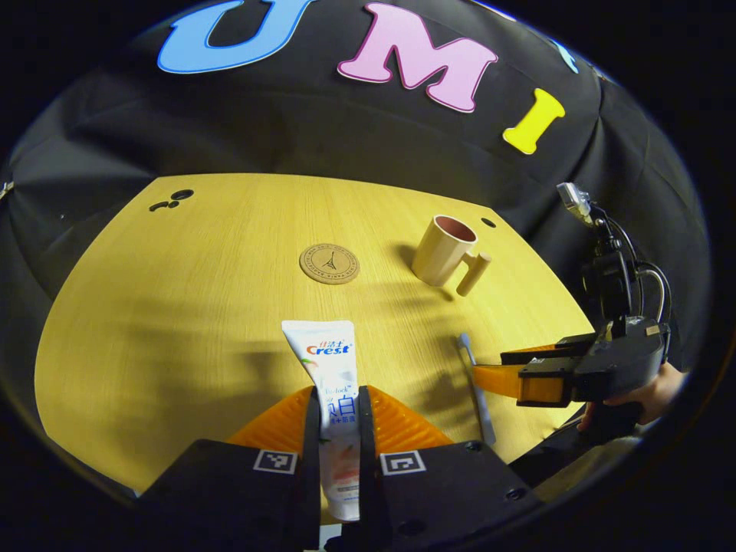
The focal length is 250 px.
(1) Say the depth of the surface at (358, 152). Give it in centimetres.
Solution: 54.3 centimetres
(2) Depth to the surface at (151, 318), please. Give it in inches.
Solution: 8.3 inches
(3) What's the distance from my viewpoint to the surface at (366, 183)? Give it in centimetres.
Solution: 63.3 centimetres
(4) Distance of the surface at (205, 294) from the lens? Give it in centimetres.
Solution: 26.7 centimetres
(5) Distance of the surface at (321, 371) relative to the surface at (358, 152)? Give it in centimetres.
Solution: 58.6 centimetres
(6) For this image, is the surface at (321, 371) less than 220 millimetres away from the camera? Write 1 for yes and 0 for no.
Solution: 1
